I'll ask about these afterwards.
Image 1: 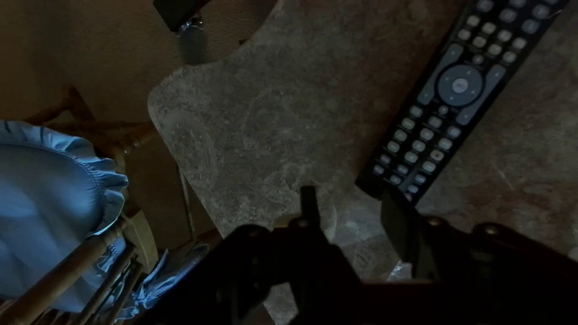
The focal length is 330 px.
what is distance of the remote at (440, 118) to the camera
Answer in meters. 0.220 m
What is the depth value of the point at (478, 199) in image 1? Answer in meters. 0.258 m
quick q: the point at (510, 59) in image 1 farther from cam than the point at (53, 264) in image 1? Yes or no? no
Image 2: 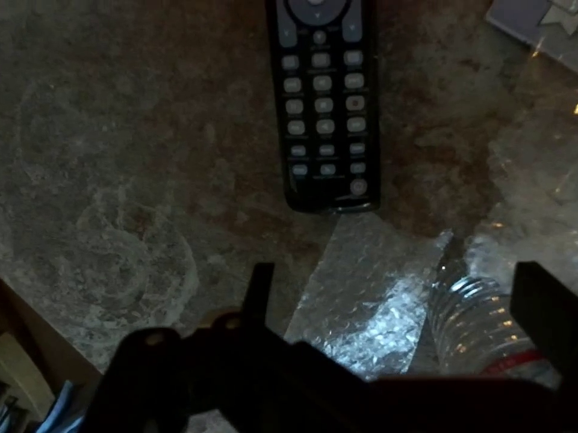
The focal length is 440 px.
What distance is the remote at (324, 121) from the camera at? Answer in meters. 0.193 m
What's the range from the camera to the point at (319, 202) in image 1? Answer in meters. 0.296 m
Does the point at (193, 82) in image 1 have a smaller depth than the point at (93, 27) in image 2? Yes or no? no
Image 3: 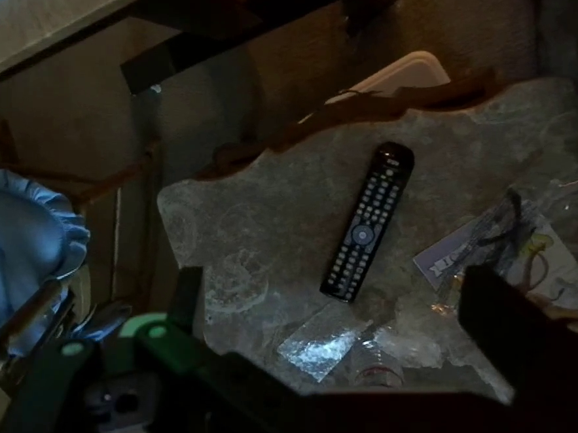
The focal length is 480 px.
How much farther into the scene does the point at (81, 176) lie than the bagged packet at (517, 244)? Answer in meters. 0.678 m
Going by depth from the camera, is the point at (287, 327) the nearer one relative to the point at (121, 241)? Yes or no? yes
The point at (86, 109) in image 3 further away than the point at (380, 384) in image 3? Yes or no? yes
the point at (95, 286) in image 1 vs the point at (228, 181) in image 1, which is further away the point at (95, 286) in image 1
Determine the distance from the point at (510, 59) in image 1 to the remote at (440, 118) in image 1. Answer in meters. 0.050 m
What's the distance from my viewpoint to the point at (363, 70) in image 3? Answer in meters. 1.076 m
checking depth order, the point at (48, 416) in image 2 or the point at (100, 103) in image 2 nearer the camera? the point at (100, 103) in image 2
